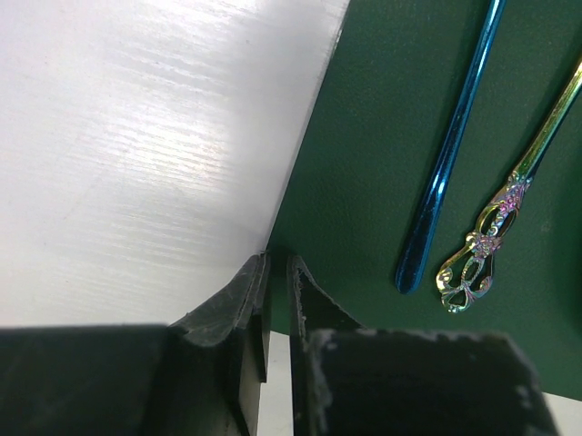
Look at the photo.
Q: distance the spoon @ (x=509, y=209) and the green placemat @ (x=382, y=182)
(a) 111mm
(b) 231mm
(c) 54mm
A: c
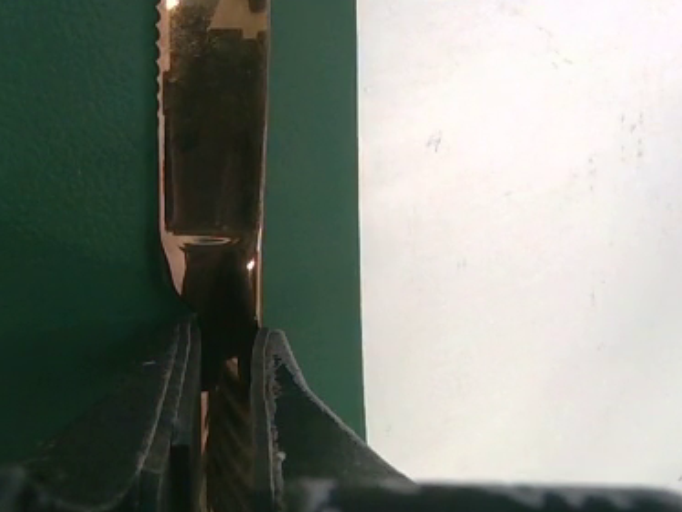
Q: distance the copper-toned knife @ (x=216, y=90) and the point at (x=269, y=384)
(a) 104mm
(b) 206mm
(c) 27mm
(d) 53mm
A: d
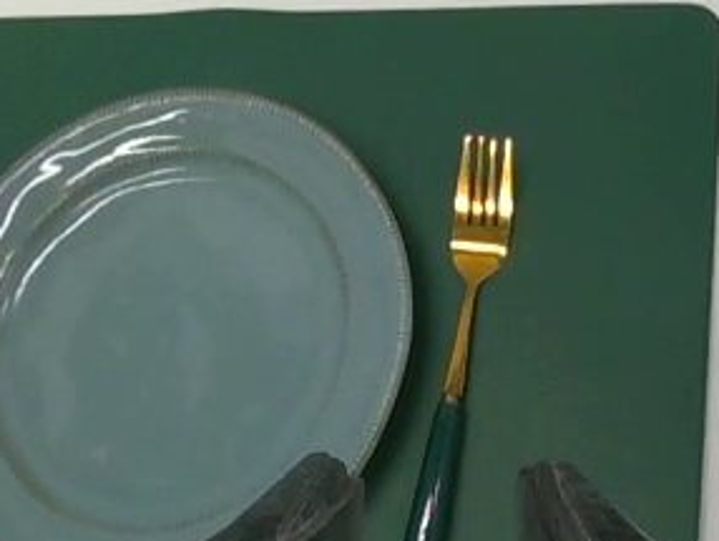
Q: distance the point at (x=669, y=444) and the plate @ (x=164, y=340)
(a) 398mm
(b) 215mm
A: b
